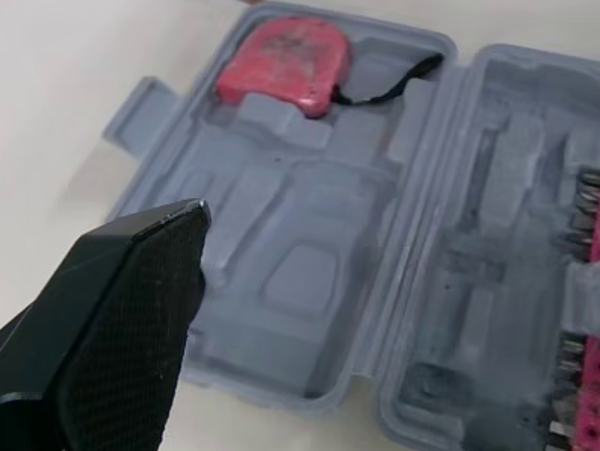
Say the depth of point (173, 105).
29.3 cm from the camera.
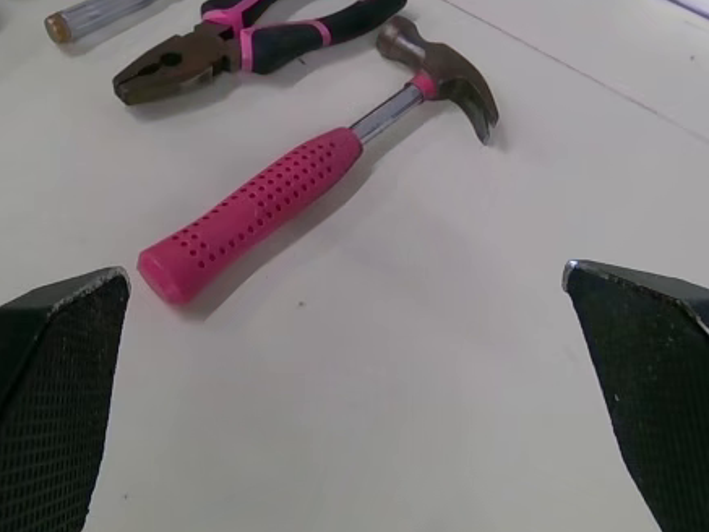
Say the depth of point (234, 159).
25.6 cm from the camera.
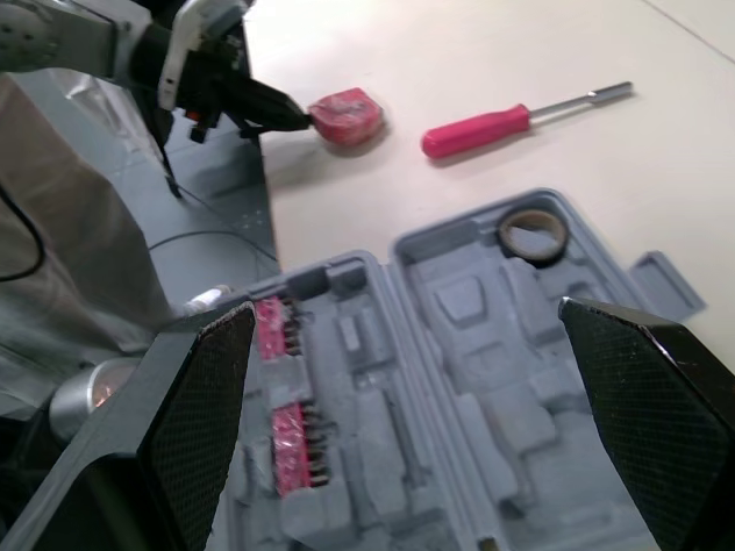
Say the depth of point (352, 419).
24.9 cm from the camera.
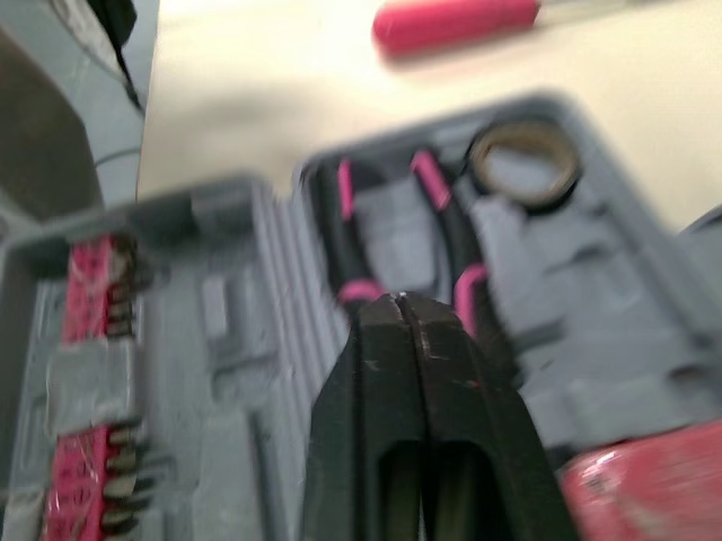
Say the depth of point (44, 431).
15.2 cm from the camera.
